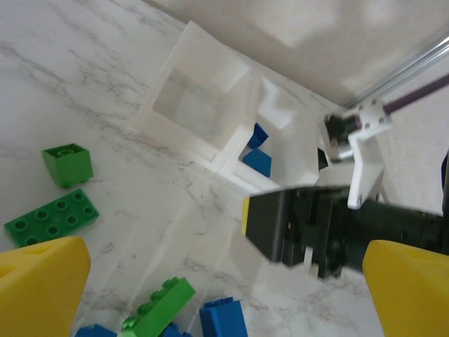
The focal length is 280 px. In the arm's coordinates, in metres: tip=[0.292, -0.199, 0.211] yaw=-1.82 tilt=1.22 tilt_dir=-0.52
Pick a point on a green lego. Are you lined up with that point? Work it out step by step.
Green lego: at (59, 217)
Spot straight below the gripper: (87, 311)
Offset right in the picture ~ -0.046 m
Offset up in the picture ~ 0.066 m
Picture right, in the arm's axes = (cos(yaw), sin(yaw)) = (cos(-1.82), sin(-1.82)) = (-0.247, -0.969)
Picture up, in the arm's axes = (-sin(yaw), cos(yaw)) = (0.969, -0.247)
Move = offset right * picture right + offset up * picture up = -0.046 * (-0.247, -0.969) + 0.066 * (0.969, -0.247) = (0.075, 0.028) m
Target = tip + move = (0.292, -0.199) + (0.075, 0.028) = (0.367, -0.171) m
Length of the move = sqrt(0.075**2 + 0.028**2) = 0.080 m
Lined up (within 0.02 m)? 0.080 >= 0.02, so no
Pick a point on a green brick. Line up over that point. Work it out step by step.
Green brick: at (155, 315)
Spot straight below the gripper: (87, 311)
Offset right in the picture ~ 0.048 m
Offset up in the picture ~ -0.002 m
Picture right, in the arm's axes = (cos(yaw), sin(yaw)) = (cos(-1.82), sin(-1.82)) = (-0.247, -0.969)
Picture up, in the arm's axes = (-sin(yaw), cos(yaw)) = (0.969, -0.247)
Move = offset right * picture right + offset up * picture up = 0.048 * (-0.247, -0.969) + (-0.002) * (0.969, -0.247) = (-0.014, -0.046) m
Target = tip + move = (0.292, -0.199) + (-0.014, -0.046) = (0.278, -0.245) m
Length of the move = sqrt((-0.014)**2 + (-0.046)**2) = 0.048 m
Lined up already (within 0.02 m)? 0.048 >= 0.02, so no
